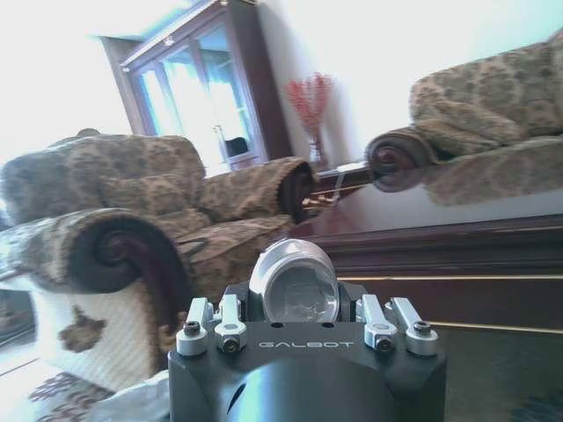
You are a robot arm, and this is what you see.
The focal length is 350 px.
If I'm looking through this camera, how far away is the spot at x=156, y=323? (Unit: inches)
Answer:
Around 37.8 inches.
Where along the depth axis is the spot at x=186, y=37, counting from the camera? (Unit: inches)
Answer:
Approximately 113.8 inches.
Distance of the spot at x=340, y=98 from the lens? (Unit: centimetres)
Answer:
Approximately 271.4 centimetres.
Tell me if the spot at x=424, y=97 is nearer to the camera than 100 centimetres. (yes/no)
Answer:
No.
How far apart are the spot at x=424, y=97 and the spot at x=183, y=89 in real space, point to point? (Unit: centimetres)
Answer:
Roughly 209.1 centimetres in a straight line.
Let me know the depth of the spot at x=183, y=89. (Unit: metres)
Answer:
About 3.144 metres from the camera.
